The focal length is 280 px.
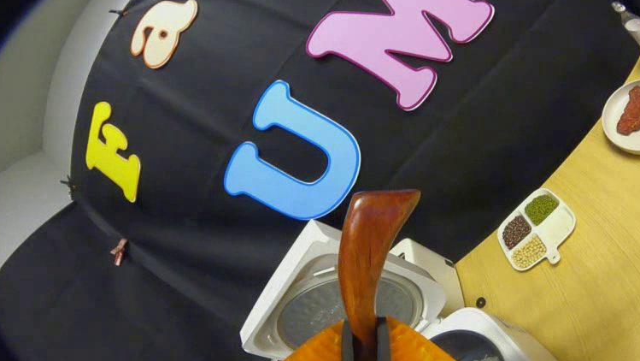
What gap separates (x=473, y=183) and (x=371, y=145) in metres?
0.263

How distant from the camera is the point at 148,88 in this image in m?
0.643

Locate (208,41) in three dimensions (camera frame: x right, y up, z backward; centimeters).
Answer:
(-29.9, 39.8, -56.2)

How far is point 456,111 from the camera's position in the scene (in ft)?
1.685

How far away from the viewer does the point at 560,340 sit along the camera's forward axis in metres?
0.206

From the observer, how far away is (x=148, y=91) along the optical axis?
646mm

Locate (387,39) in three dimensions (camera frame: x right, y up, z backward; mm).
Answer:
(126, 336, -485)

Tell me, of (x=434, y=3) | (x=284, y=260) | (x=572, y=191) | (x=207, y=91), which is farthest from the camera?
(x=207, y=91)

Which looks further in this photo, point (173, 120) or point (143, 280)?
point (143, 280)

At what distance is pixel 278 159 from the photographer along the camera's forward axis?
0.644m

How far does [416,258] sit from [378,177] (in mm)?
223

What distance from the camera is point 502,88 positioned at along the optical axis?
18.32 inches

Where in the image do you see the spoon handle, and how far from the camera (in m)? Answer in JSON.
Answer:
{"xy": [368, 247], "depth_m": 0.107}

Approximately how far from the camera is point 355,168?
60.9cm

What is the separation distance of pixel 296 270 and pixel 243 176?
0.464m

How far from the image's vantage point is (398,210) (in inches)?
4.21

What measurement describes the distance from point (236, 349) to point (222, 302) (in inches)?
10.61

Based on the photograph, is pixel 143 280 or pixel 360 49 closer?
pixel 360 49
